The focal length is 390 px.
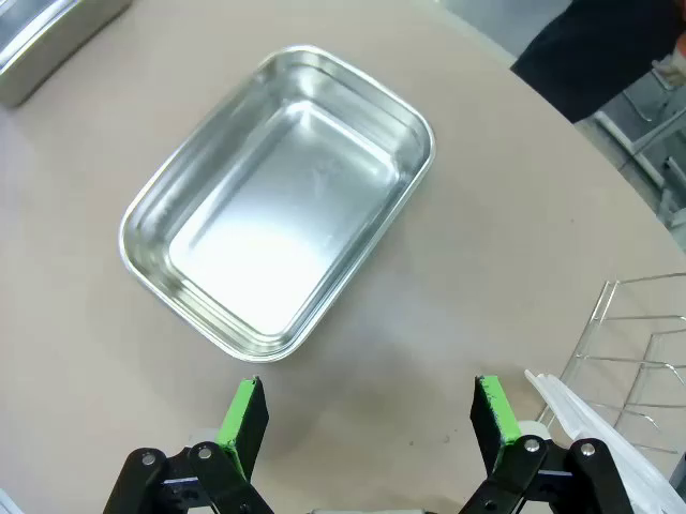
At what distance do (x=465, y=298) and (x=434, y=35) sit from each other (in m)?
0.218

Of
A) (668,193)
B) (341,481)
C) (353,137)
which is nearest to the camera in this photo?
(341,481)

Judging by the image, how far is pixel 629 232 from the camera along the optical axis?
249 mm

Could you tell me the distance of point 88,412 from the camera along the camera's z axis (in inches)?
9.27

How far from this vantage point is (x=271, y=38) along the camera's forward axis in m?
0.283

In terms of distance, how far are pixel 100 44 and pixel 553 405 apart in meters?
0.497

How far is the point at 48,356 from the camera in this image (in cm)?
24.3

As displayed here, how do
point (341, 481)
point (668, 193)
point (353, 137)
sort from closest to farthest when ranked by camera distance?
point (341, 481)
point (353, 137)
point (668, 193)

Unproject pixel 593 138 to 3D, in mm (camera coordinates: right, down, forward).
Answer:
(943, -479, 1158)

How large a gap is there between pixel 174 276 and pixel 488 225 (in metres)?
0.216

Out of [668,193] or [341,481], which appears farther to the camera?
[668,193]

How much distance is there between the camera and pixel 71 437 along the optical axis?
0.232 meters

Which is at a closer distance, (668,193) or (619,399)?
(619,399)

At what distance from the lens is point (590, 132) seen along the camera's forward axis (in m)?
1.165

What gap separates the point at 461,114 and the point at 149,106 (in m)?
0.246

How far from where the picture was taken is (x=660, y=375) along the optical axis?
228mm

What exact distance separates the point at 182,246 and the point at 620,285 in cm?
32.2

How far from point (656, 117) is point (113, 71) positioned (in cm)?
185.0

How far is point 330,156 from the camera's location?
0.861 feet

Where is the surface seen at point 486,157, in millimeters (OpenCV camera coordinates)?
(108, -80, 260)

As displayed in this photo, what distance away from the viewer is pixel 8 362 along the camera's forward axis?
9.52 inches

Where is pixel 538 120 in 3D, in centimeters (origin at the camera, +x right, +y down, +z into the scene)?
(16.1, -11.8, 26.6)

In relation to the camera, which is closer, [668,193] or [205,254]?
[205,254]
